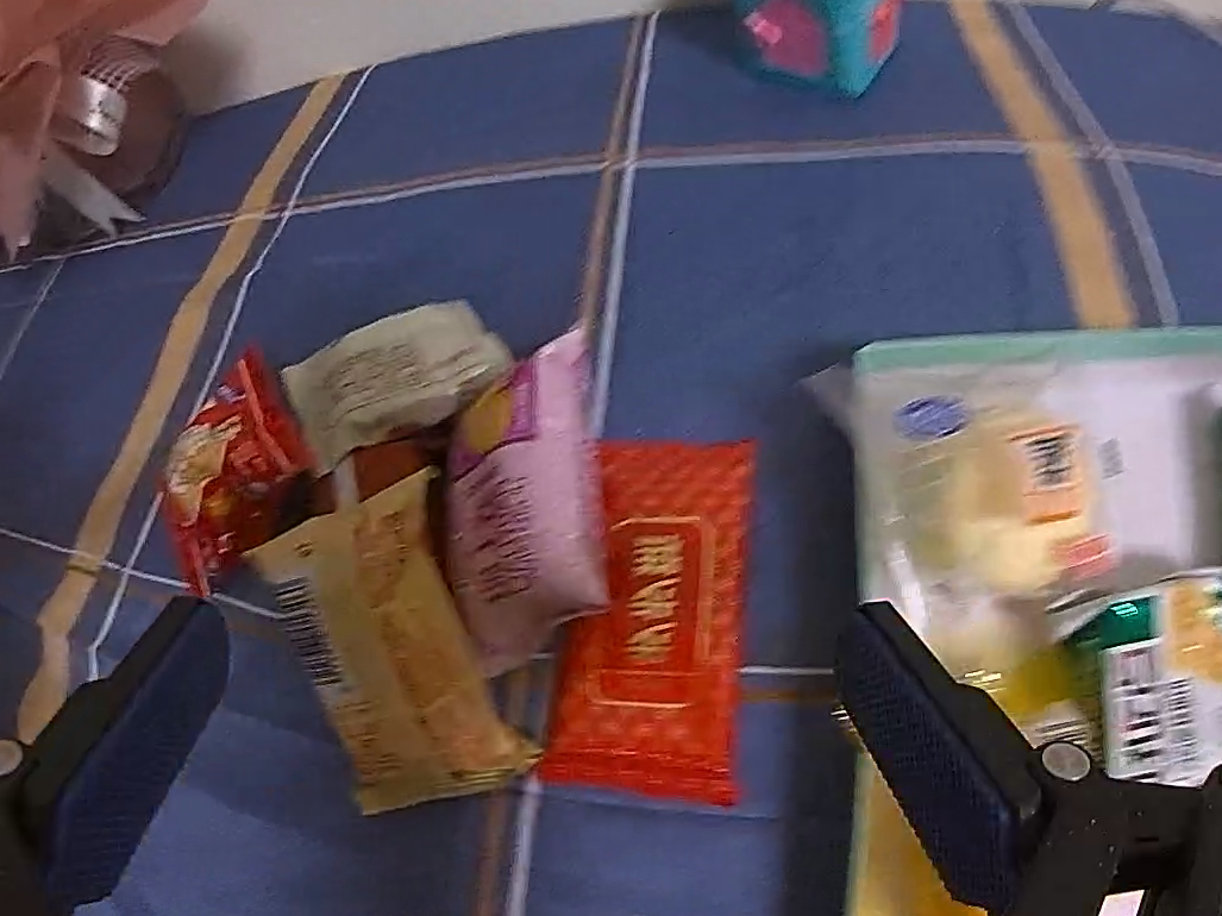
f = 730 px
> If the camera faces along -z, as in OpenGL, which would have the smaller z coordinate, the beige bar wrapper or the cream packet at [393, 378]?
The cream packet
> If the red packet at [225, 470] tows the flat red-orange packet at [662, 622] behind it, which way is the pair heading in the image, right or left?
Left
> After a horizontal flip of the picture, which one should I tell a viewer is the leftmost, the flat red-orange packet at [662, 622] or the beige bar wrapper?
The flat red-orange packet
